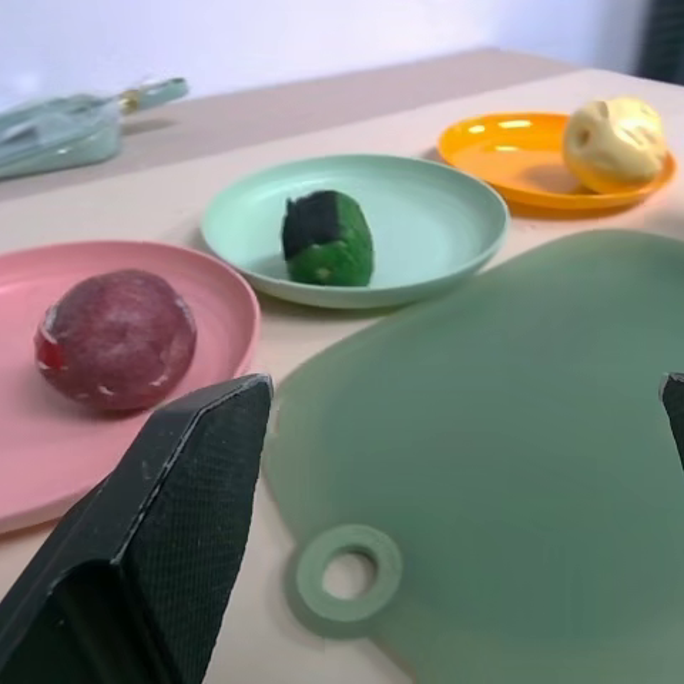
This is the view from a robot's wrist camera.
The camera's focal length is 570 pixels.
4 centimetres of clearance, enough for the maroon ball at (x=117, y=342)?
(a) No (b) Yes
a
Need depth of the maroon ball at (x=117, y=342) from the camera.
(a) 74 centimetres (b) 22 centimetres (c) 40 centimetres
b
